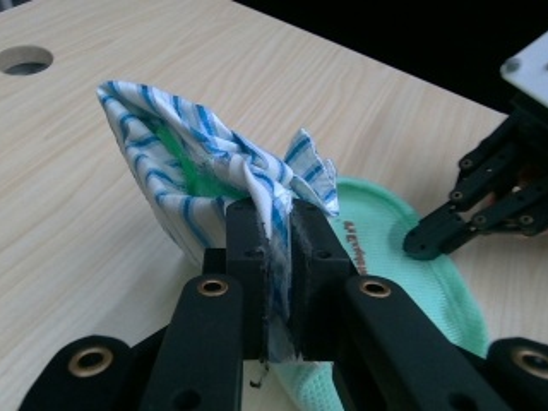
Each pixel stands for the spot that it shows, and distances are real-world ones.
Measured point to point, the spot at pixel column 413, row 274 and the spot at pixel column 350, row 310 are 21 centimeters apart.
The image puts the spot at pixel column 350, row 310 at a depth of 7 centimeters.
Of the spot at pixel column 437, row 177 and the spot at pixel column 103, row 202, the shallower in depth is the spot at pixel column 103, row 202.
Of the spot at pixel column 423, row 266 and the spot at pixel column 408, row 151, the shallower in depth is the spot at pixel column 423, row 266.
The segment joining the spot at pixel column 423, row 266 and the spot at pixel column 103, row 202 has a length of 22 centimeters.
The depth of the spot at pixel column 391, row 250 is 27 centimeters.
